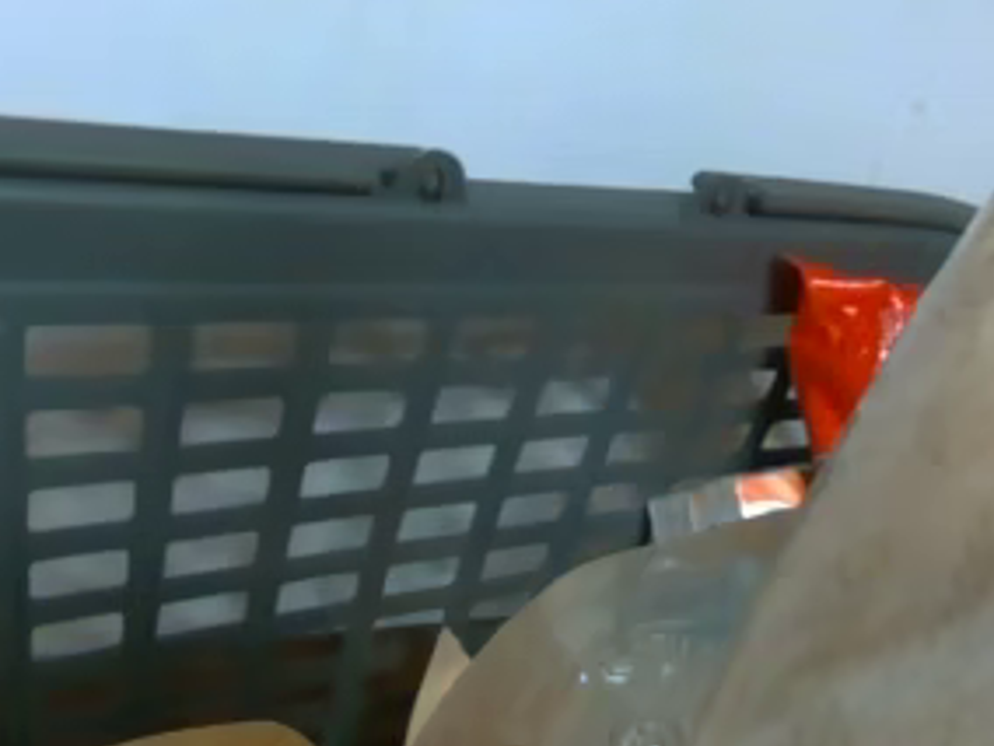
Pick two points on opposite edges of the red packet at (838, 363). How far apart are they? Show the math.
True span ≈ 5.5 cm
Edges: (820, 454), (856, 279)
Span in pixels = sqrt((856 - 820)^2 + (454 - 279)^2) = 179 px
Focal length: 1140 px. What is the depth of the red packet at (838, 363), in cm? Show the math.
Depth = focal length * true span / span in pixels = 1140 * 5.5 / 179 = 35.0 cm
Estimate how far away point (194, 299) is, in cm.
26.0
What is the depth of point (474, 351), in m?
0.317
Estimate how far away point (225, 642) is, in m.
0.340
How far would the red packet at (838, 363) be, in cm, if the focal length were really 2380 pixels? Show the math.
Depth = focal length * true span / span in pixels = 2380 * 5.5 / 179 = 73.1 cm
